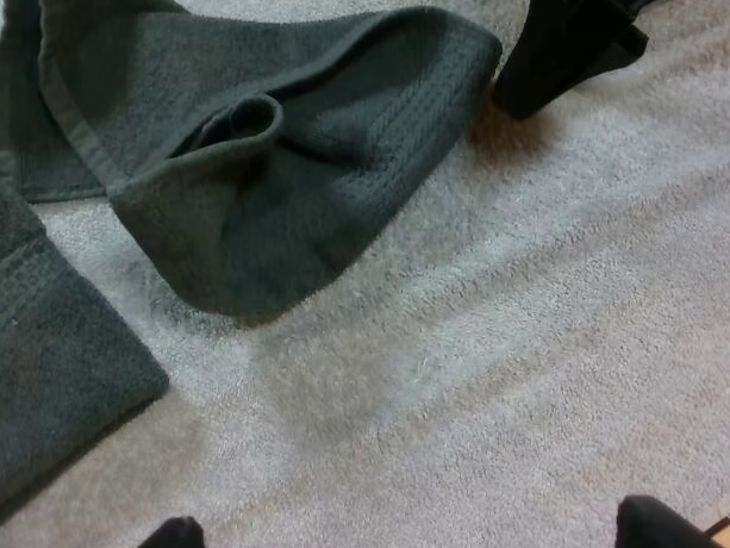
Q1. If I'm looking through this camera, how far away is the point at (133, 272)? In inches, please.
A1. 13.1 inches.

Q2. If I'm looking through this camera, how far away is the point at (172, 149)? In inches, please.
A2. 13.7 inches.

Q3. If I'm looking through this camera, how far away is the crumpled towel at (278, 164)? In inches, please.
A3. 13.5 inches.

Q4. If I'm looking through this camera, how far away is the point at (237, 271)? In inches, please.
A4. 12.9 inches.

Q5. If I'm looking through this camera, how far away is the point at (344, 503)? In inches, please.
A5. 11.8 inches.

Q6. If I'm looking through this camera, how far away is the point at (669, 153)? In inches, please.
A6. 13.9 inches.

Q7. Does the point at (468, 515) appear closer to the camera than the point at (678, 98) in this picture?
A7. Yes.

